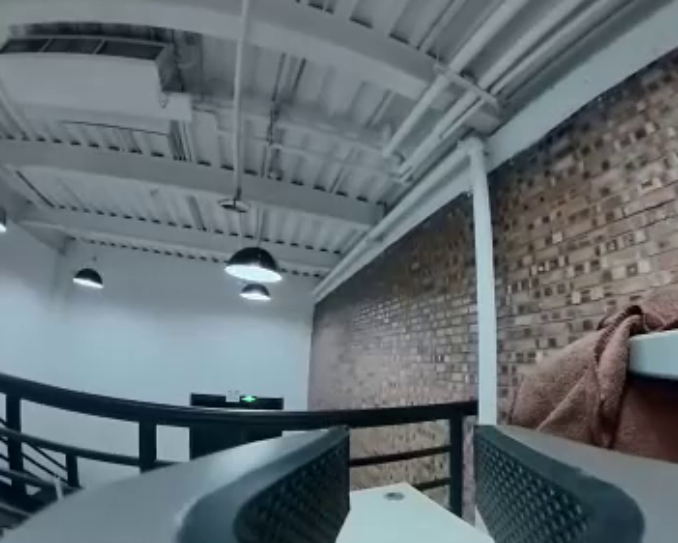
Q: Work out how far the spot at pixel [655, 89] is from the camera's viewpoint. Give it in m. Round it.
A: Looks like 0.62m.
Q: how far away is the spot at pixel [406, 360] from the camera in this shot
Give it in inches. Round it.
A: It's roughly 89in from the lens.
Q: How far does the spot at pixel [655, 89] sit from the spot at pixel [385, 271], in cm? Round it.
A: approx 258cm
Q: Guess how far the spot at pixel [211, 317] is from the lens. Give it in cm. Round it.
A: Around 549cm.
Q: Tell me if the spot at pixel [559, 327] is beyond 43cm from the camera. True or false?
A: True.
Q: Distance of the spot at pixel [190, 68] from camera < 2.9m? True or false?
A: True.
